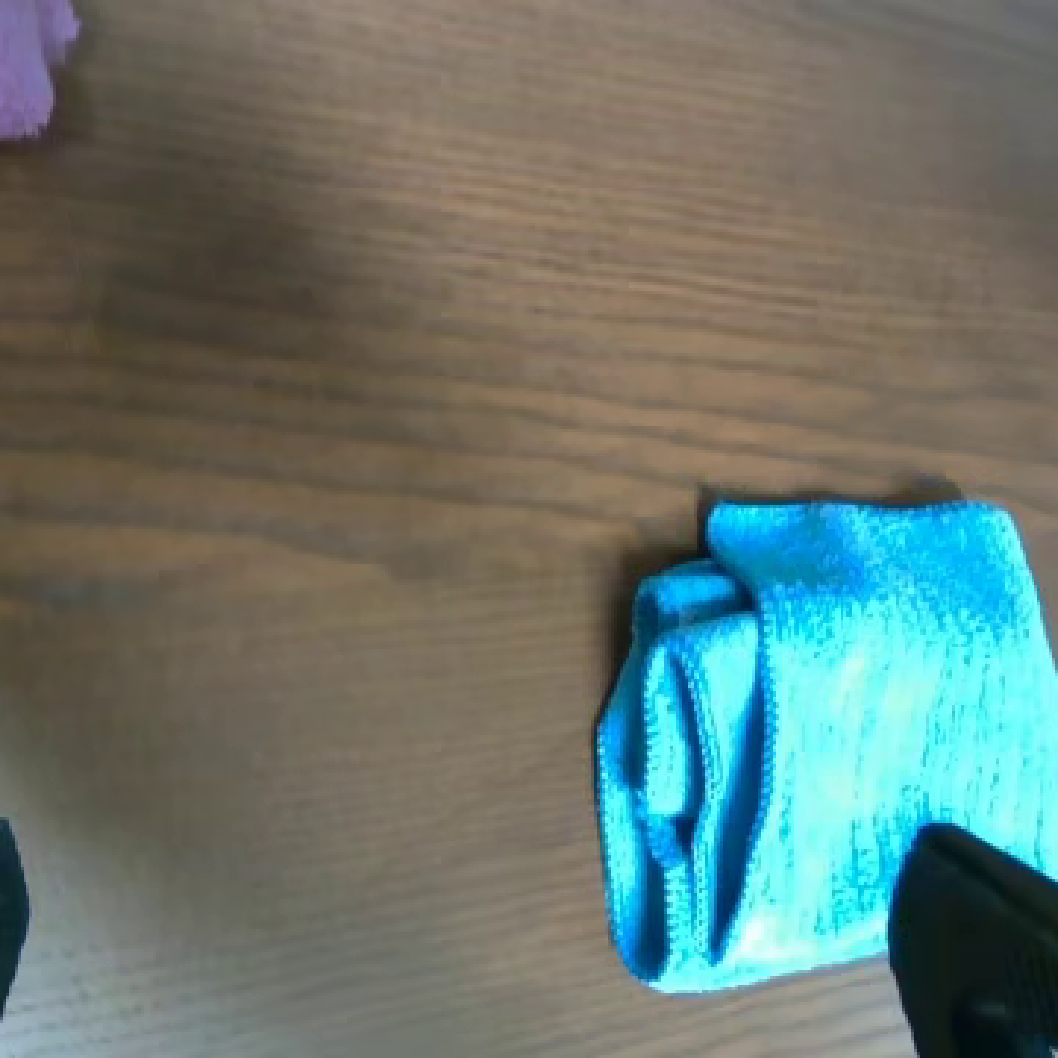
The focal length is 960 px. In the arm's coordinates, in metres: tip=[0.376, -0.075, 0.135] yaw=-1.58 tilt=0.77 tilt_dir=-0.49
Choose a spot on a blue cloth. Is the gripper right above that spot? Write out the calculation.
Blue cloth: at (836, 715)
Going straight down, the gripper lands at: (189, 789)
Error right in the image ≈ 0.166 m
Error up in the image ≈ 0.021 m
Image right, in the arm's axes = (cos(yaw), sin(yaw)) = (cos(-1.58), sin(-1.58)) = (-0.009, -1.000)
Image up, in the arm's axes = (-sin(yaw), cos(yaw)) = (1.000, -0.009)
Move = error right * image right + error up * image up = 0.166 * (-0.009, -1.000) + 0.021 * (1.000, -0.009) = (0.020, -0.166) m
Target = tip + move = (0.376, -0.075) + (0.020, -0.166) = (0.396, -0.241) m
Distance to move = sqrt(0.020^2 + (-0.166)^2) = 0.167 m
Lined up (within 0.02 m)? 0.167 >= 0.02, so no
